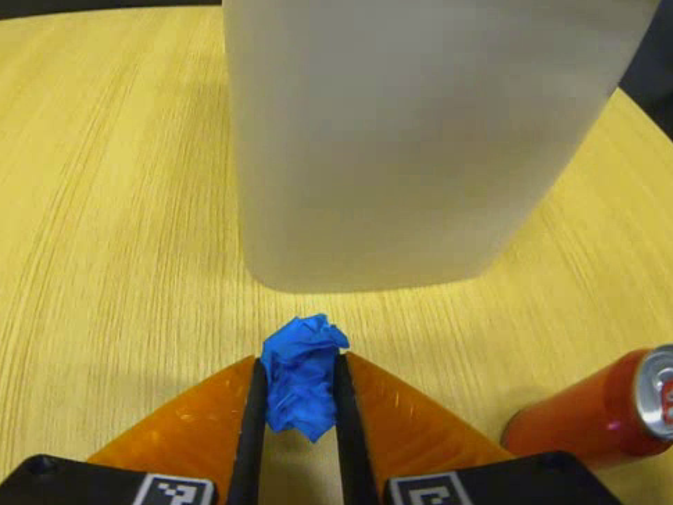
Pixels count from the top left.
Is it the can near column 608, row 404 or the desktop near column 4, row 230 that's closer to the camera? The nearer to the camera, of the can near column 608, row 404 and the desktop near column 4, row 230, is the can.
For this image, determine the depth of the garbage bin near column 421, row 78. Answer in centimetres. By my estimate, the garbage bin near column 421, row 78 is 13.2 centimeters from the camera.
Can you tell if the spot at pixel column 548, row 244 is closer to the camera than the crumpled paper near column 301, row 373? No
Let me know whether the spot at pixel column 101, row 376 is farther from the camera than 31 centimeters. No
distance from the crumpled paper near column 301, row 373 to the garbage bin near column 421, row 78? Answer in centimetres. The distance separating the crumpled paper near column 301, row 373 and the garbage bin near column 421, row 78 is roughly 12.0 centimeters.
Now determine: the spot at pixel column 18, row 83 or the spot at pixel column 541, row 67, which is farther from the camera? Comparing the spot at pixel column 541, row 67 and the spot at pixel column 18, row 83, the more distant object is the spot at pixel column 18, row 83.
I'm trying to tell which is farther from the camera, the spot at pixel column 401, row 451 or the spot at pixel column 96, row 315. Comparing the spot at pixel column 401, row 451 with the spot at pixel column 96, row 315, the object at greater depth is the spot at pixel column 96, row 315.
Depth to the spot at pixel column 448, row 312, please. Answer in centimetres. The z-distance from the camera to the spot at pixel column 448, row 312 is 25.1 centimeters.
